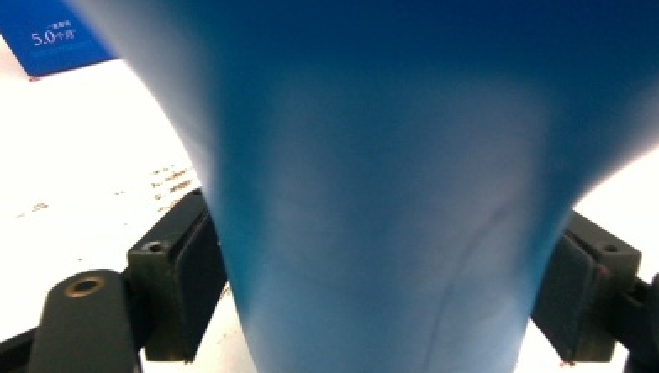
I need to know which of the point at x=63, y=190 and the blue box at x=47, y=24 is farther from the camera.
the blue box at x=47, y=24
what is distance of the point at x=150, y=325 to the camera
about 7.2 cm
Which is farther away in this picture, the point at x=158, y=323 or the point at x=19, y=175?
the point at x=19, y=175
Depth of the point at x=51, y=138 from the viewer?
about 25.4 cm
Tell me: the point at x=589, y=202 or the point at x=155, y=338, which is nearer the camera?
the point at x=155, y=338
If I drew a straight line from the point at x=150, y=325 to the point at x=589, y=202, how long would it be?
about 20.1 cm
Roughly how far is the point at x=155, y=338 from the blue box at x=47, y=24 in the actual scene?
about 35.4 cm
